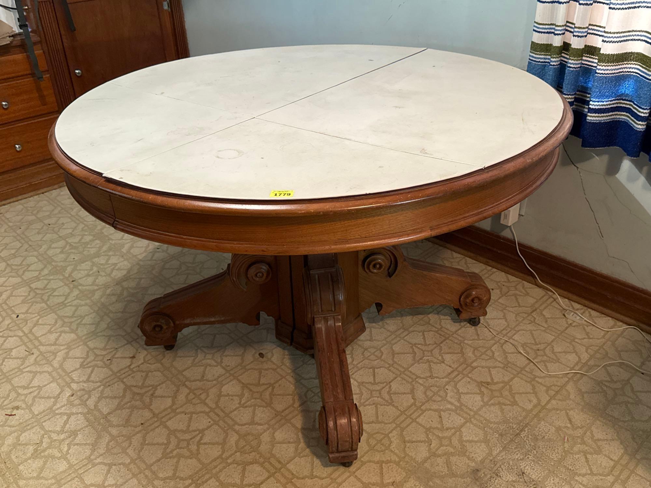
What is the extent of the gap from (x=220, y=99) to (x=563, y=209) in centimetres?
114

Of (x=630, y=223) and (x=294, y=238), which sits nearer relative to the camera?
(x=294, y=238)

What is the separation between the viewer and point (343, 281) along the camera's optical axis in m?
1.54

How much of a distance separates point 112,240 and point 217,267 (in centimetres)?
52

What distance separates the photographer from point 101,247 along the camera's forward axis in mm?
2262

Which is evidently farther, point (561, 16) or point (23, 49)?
point (23, 49)

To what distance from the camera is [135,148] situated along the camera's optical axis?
1.17 m

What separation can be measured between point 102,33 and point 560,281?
2.29m

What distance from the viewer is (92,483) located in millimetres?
1317

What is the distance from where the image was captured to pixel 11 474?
135 cm

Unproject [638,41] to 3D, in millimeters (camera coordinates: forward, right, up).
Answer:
(1395, 764, 494)

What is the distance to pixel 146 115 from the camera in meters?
1.37

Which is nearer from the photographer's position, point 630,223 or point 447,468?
point 447,468

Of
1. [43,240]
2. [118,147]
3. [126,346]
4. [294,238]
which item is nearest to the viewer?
[294,238]

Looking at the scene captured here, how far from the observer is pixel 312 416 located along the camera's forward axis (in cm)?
147

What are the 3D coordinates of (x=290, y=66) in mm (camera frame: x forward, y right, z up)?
(1729, -105, 539)

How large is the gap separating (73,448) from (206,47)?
2099 millimetres

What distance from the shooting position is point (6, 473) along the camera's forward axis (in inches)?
53.2

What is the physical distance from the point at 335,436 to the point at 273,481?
0.60ft

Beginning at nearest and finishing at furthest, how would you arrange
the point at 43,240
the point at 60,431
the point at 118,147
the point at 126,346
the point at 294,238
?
the point at 294,238
the point at 118,147
the point at 60,431
the point at 126,346
the point at 43,240

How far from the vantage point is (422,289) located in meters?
1.70

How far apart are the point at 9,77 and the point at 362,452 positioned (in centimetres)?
216

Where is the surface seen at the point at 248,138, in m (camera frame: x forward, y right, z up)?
(1.21, -0.16, 0.22)
